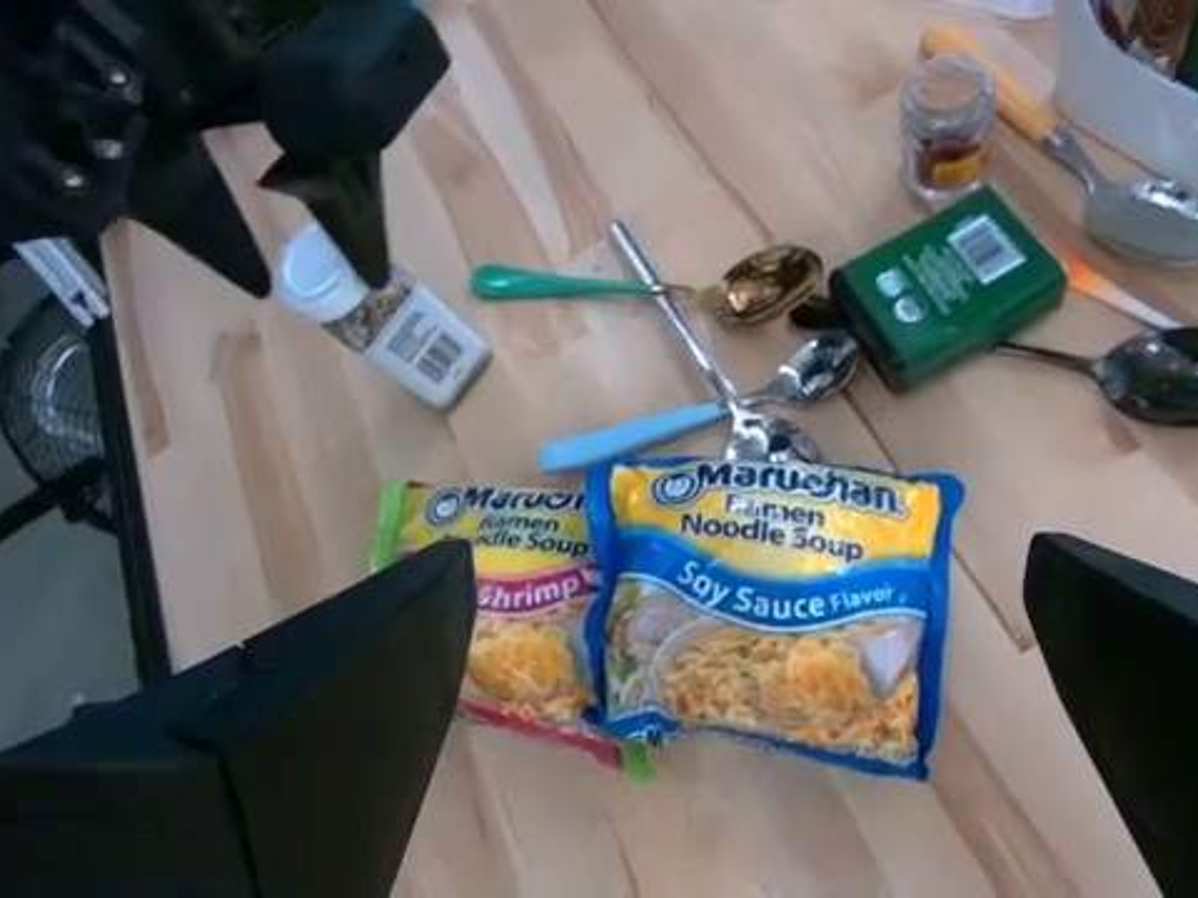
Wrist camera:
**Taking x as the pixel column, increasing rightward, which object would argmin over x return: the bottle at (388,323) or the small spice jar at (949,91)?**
the bottle

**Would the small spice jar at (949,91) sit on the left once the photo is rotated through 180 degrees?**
yes

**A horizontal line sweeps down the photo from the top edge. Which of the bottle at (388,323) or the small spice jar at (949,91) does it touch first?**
the small spice jar

